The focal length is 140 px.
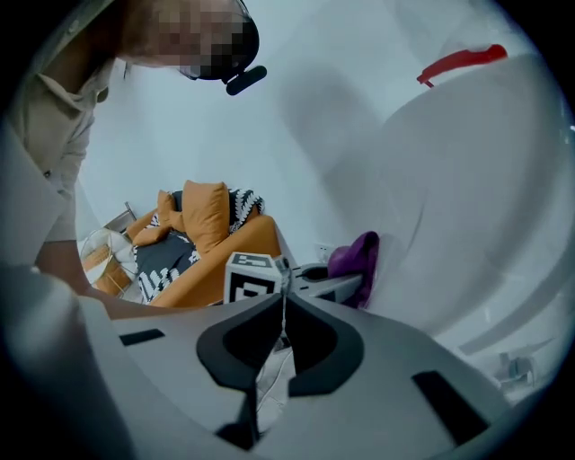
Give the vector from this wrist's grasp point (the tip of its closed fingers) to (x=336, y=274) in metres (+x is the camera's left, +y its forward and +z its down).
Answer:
(-0.079, 0.084, 0.018)

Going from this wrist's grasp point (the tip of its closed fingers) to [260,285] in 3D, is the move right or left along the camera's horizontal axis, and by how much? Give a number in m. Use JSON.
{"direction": "left", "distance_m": 0.023}

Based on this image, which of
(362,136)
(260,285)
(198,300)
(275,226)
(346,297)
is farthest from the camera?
(275,226)

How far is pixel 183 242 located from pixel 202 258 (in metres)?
0.438

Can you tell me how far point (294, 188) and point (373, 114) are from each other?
0.304 metres

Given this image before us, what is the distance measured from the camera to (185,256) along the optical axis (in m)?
0.590

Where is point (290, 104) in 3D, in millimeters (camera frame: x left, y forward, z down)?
(-7, 305, -348)

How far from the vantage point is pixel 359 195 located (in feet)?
1.156

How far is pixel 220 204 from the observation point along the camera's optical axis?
0.434 m

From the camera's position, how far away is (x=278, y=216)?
1.712 ft

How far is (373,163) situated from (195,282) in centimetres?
59.5

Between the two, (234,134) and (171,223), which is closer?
(234,134)

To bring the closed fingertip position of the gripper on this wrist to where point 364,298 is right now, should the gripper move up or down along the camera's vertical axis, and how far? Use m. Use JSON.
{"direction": "down", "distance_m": 0.057}

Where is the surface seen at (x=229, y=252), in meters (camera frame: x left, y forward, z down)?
(0.191, 0.417, 0.083)

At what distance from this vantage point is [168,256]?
0.605 meters

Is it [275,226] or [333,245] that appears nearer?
[333,245]

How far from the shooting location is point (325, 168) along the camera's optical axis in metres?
0.363

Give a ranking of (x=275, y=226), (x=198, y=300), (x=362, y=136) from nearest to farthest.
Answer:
(x=362, y=136)
(x=198, y=300)
(x=275, y=226)

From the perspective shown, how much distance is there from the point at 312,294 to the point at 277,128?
449 millimetres

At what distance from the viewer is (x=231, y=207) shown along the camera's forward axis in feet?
1.701

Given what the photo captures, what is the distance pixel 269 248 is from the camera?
21.34 inches

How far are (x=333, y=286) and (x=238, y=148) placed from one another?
0.560 meters

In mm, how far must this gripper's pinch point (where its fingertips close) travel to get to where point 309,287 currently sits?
75

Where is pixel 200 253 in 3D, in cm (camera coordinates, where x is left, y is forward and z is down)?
(37.6, 51.8, 11.4)

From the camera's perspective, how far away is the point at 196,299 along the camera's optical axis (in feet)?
1.134

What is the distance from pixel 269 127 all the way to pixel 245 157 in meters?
0.156

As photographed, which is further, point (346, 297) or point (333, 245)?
point (333, 245)
